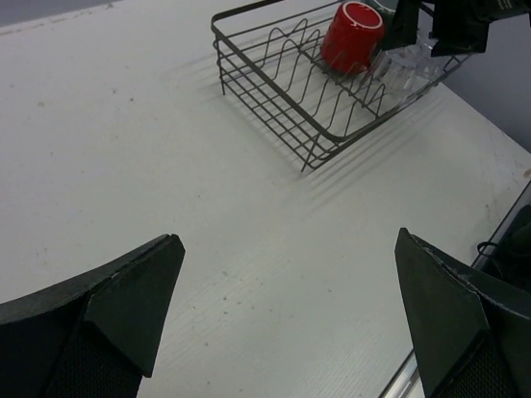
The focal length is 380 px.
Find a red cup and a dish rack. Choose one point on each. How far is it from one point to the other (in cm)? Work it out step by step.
Red cup: pixel (355, 32), depth ~ 59.6 cm
Dish rack: pixel (304, 86), depth ~ 63.3 cm
Difference across the image ~ 11.1 cm
Depth difference = 63.3 - 59.6 = 3.7 cm
Straight-line distance = sqrt(difference across the image**2 + depth difference**2) = sqrt(11.1**2 + 3.7**2) = 11.7 cm
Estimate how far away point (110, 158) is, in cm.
46.4
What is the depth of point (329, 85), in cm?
65.2
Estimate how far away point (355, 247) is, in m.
0.496
